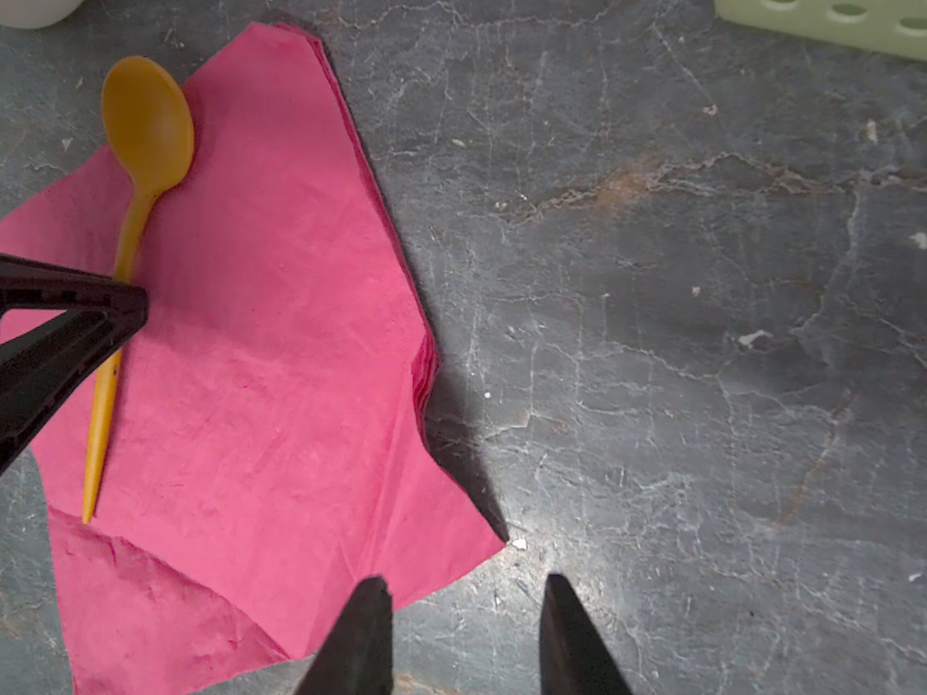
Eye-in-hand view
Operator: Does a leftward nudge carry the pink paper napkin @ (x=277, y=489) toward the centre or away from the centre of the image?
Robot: away from the centre
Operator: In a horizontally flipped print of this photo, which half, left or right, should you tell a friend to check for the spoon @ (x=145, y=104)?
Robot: right
